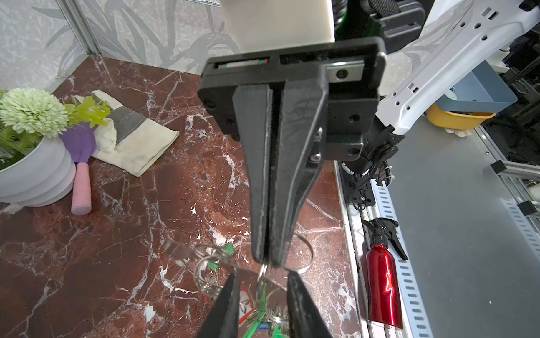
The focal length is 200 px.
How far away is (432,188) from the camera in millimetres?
525

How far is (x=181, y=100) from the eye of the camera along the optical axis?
20.84 inches

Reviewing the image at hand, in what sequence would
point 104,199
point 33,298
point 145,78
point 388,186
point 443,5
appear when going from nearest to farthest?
point 443,5, point 33,298, point 104,199, point 388,186, point 145,78

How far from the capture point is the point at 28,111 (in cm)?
25.1

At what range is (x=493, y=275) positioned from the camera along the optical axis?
0.427 m

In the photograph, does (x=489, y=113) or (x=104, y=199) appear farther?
(x=489, y=113)

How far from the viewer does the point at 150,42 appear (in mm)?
595

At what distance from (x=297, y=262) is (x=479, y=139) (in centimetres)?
75.6

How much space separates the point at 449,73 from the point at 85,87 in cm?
76.4

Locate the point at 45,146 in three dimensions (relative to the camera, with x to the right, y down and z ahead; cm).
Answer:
(-32.8, -3.0, 27.9)

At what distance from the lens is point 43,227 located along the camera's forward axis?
1.049 feet

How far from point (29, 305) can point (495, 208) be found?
0.957 meters

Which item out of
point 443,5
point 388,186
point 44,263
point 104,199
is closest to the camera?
point 443,5

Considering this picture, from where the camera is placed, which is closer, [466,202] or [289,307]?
[289,307]

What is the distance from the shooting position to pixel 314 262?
37.4cm

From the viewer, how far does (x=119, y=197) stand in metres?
0.368

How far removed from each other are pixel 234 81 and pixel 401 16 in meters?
0.151

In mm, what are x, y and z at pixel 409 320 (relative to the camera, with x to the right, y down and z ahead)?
(243, 247, 352)

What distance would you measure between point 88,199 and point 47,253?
0.294ft

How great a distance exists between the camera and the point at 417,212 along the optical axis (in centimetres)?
47.6

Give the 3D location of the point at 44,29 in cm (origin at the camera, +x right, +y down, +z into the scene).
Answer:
(-55.7, -32.3, 47.4)

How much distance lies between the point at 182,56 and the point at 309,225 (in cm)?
61.0

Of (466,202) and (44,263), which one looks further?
(466,202)
